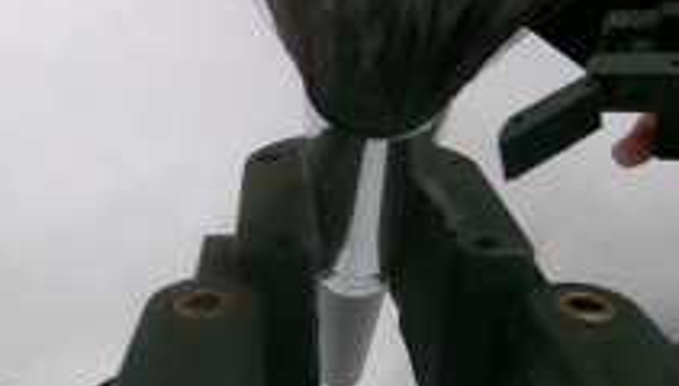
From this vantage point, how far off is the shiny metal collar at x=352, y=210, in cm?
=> Approximately 9.8 cm
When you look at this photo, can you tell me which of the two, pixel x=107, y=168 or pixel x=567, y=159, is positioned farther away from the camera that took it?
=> Pixel x=567, y=159
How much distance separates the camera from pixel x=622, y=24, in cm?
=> Approximately 26.9 cm
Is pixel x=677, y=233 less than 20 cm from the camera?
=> No
